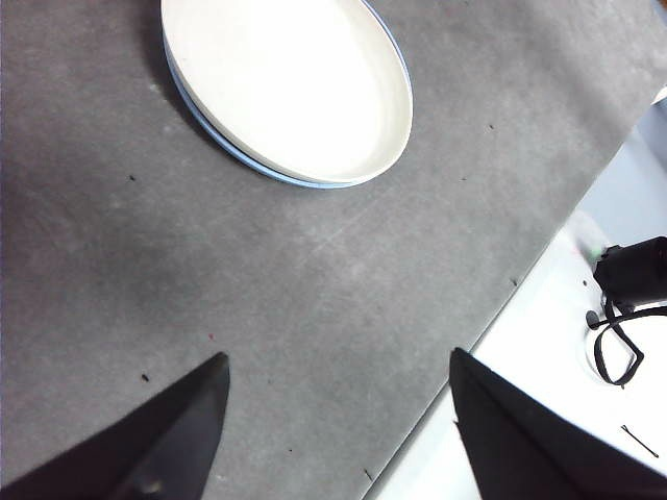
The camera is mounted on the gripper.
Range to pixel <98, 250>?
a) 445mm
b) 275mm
b
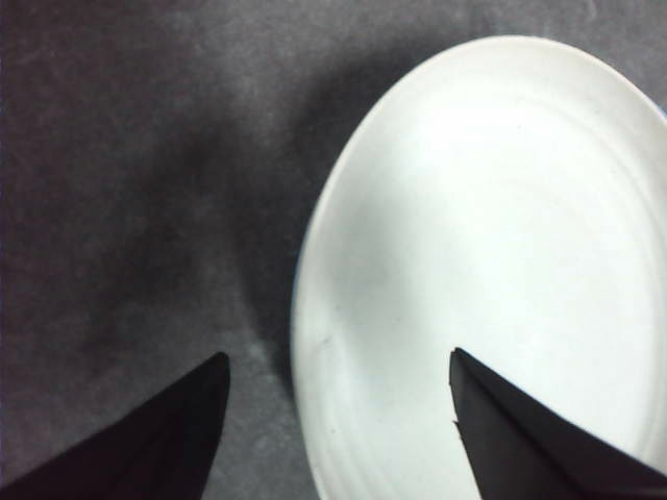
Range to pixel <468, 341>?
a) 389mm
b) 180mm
b
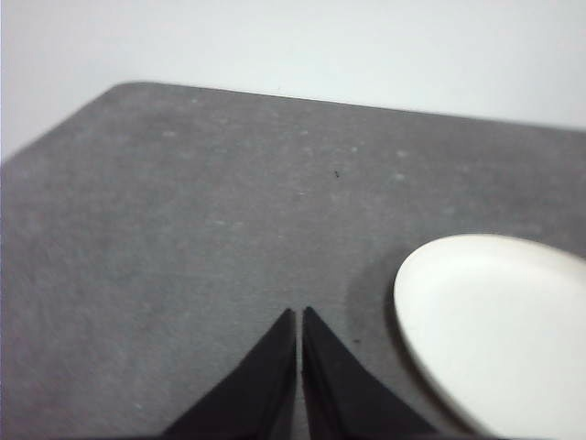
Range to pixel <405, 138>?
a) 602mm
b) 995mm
a
